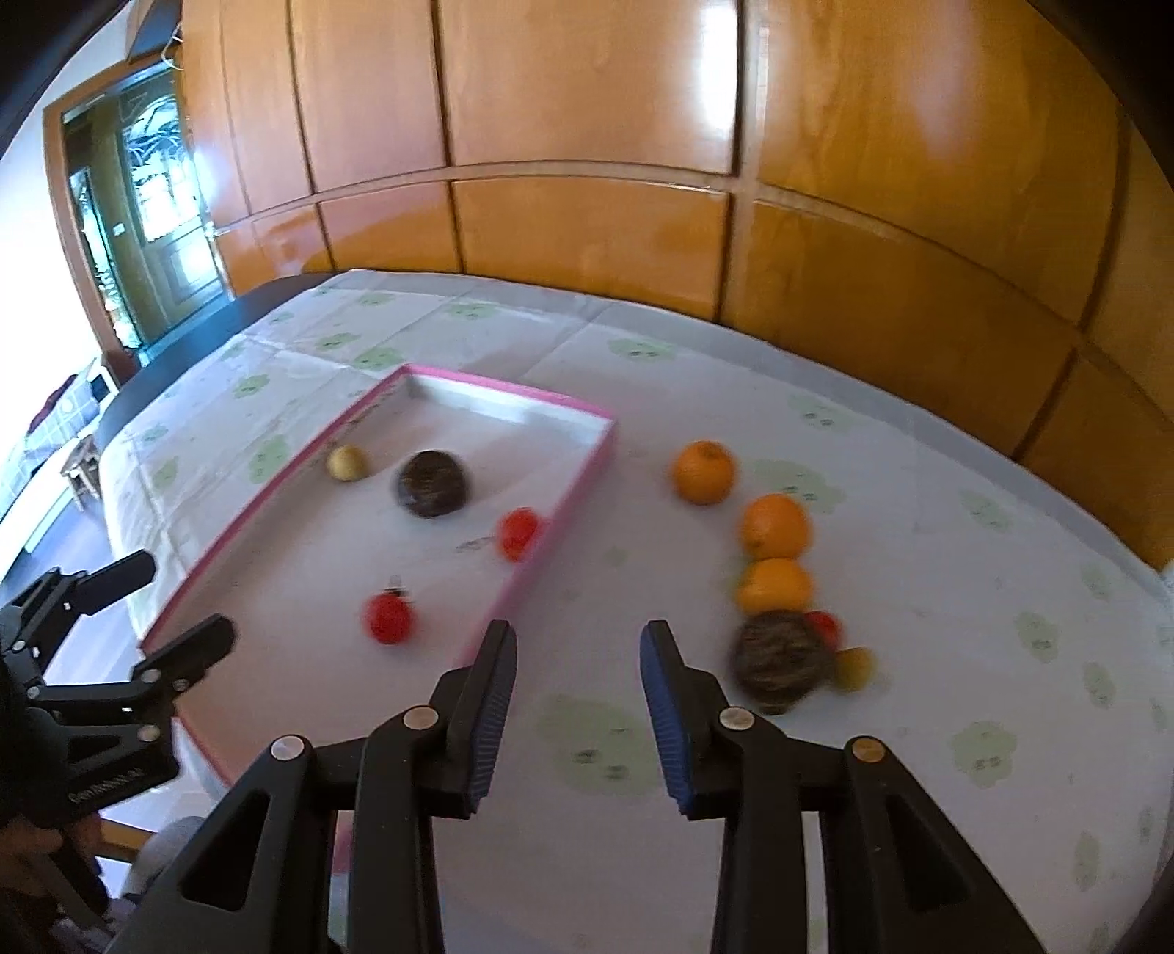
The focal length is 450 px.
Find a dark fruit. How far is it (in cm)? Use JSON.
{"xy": [430, 485], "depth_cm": 25.6}
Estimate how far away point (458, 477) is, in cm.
26.3
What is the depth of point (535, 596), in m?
0.240
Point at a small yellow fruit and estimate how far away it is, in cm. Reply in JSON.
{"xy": [348, 461], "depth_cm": 28.0}
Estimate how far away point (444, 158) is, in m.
0.455
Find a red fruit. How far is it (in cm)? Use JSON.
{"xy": [519, 525], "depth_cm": 23.6}
